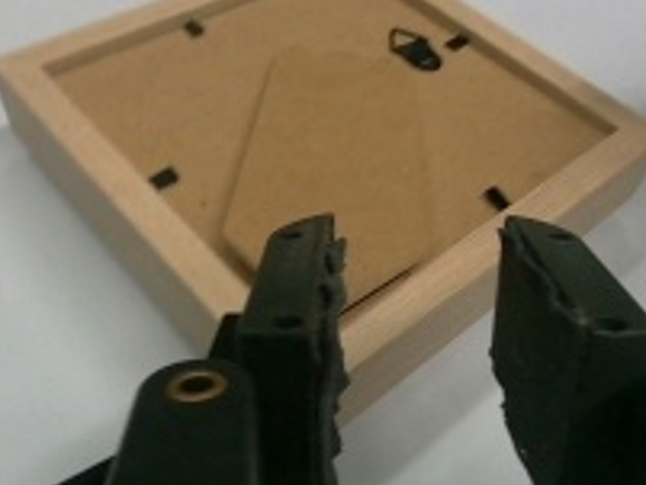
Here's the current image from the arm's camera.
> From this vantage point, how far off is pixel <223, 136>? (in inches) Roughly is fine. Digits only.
7
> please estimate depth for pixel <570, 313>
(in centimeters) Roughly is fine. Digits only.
8
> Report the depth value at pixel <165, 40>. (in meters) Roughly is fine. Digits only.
0.19
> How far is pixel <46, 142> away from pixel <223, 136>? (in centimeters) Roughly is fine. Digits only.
4
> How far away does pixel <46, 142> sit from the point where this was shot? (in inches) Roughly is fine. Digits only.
7
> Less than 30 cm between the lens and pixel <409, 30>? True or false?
True
